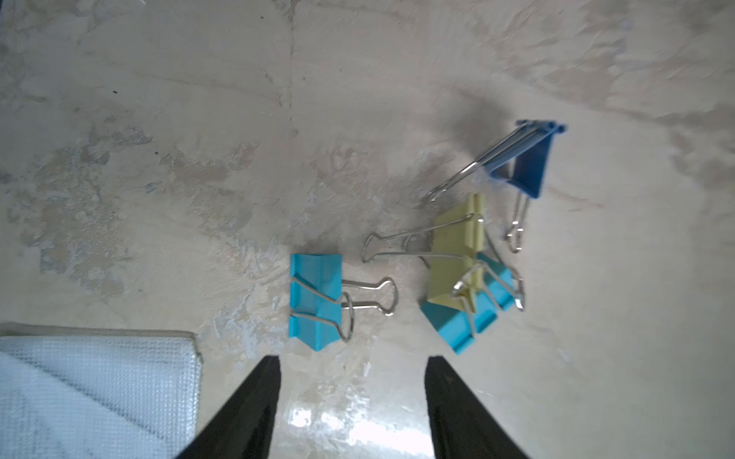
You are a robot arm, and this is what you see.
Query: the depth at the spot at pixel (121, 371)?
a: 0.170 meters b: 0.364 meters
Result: a
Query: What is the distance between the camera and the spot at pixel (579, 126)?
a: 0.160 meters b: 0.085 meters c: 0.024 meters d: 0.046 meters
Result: a
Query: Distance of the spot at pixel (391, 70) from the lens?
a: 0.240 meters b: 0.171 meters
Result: b
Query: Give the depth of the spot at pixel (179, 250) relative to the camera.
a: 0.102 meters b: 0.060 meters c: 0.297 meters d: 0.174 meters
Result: d
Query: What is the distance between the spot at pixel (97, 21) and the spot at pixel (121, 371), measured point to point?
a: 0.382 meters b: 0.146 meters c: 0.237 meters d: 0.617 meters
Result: c
